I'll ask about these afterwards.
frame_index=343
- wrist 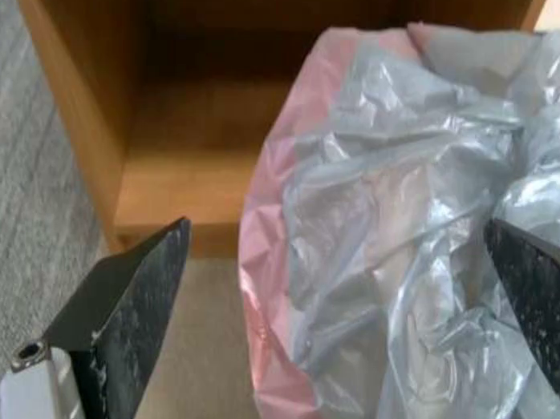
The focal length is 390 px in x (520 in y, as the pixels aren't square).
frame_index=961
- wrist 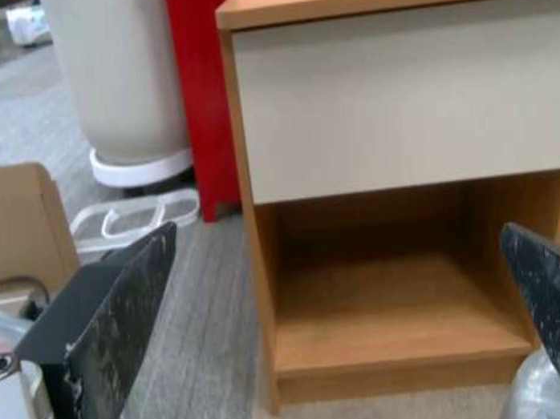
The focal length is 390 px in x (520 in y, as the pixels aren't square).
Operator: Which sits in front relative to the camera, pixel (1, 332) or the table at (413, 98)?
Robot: table at (413, 98)
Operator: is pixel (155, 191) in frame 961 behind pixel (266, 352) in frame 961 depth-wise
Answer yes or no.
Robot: Yes
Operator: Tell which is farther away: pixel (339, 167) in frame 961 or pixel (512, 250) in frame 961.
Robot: pixel (339, 167) in frame 961
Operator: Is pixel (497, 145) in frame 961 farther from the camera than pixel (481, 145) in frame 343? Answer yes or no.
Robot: Yes
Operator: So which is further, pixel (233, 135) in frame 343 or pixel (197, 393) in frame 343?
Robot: pixel (233, 135) in frame 343
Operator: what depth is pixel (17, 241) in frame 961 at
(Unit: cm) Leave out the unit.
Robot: 84.2
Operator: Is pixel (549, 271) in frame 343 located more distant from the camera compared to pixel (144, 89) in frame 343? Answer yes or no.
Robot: No
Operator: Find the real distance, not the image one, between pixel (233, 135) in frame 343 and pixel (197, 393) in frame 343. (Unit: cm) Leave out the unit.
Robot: 23.3
